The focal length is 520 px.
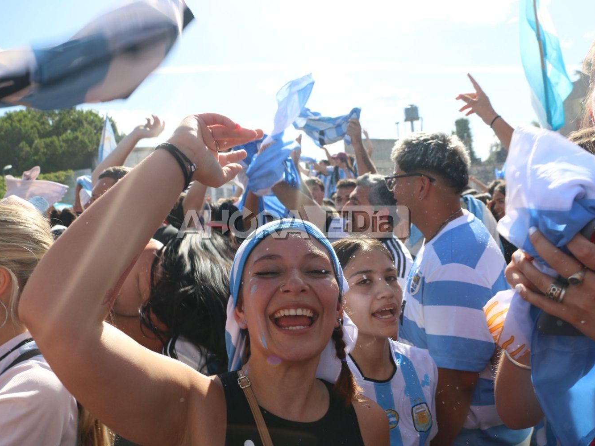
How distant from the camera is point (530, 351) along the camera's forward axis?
1444mm

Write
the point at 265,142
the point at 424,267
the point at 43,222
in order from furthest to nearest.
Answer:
the point at 265,142, the point at 424,267, the point at 43,222

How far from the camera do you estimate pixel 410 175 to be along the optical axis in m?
3.28

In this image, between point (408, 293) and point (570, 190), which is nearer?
point (570, 190)

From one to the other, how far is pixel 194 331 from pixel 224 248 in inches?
21.6

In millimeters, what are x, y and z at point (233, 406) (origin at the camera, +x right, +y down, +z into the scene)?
(-208, 594, 1677)

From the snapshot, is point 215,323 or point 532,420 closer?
point 532,420

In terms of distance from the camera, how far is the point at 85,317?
4.33 ft

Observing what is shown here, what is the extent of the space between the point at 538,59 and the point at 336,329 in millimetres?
1290

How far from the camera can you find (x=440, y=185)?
125 inches

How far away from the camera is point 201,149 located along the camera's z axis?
1611mm

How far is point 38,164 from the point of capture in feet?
106

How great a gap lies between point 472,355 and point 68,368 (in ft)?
5.92

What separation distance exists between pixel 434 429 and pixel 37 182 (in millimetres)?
5546

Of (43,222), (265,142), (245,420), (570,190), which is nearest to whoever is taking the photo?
(570,190)

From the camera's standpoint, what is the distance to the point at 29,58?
1419mm

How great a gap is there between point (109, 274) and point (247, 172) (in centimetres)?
274

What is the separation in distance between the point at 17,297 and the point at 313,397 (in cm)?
119

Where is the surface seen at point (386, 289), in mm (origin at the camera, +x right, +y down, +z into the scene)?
(460, 342, 2683)

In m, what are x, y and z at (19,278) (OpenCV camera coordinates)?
(-1.08, 0.22, 2.01)

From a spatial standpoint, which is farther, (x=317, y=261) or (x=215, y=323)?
(x=215, y=323)

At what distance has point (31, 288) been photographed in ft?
4.26

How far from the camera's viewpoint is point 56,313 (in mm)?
1284
